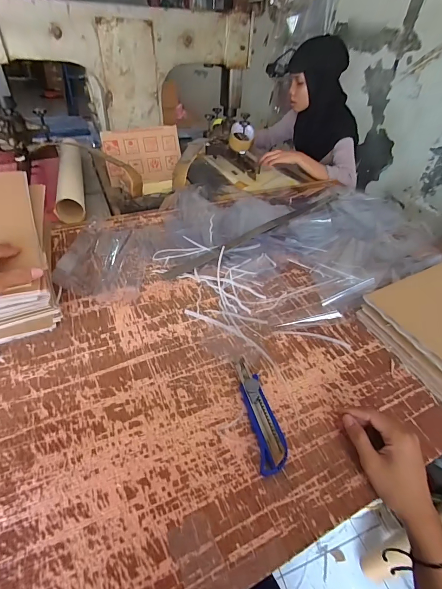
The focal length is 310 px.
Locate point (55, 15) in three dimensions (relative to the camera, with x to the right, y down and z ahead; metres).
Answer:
(-0.404, -0.680, 0.752)

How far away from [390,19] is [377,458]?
153.6 cm

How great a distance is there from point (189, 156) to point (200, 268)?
0.442m

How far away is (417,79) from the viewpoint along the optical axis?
3.743 feet

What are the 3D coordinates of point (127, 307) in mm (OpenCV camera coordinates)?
(-173, 23, 567)

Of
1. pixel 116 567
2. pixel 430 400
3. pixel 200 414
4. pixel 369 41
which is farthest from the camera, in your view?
pixel 369 41

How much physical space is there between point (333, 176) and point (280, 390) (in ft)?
2.902

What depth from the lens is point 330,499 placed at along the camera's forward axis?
1.211ft

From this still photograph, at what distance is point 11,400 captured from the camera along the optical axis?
1.392ft

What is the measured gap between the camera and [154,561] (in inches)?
12.44

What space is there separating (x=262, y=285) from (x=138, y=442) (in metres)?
0.365

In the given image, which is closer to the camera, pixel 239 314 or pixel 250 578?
pixel 250 578

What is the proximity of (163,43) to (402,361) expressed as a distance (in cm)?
100.2

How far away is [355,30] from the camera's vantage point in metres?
1.283

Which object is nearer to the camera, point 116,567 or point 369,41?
point 116,567

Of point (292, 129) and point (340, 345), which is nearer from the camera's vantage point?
point (340, 345)

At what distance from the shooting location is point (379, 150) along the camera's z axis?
1349 millimetres

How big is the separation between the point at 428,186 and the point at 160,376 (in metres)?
1.257

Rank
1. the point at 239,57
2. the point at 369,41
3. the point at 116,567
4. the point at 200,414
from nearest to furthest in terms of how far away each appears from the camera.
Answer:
the point at 116,567 → the point at 200,414 → the point at 239,57 → the point at 369,41

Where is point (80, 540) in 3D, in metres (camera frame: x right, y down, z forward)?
(-0.147, 0.257, 0.323)

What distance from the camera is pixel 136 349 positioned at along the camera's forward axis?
19.74 inches

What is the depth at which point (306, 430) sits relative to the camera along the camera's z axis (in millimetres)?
428

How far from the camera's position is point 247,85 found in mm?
2107
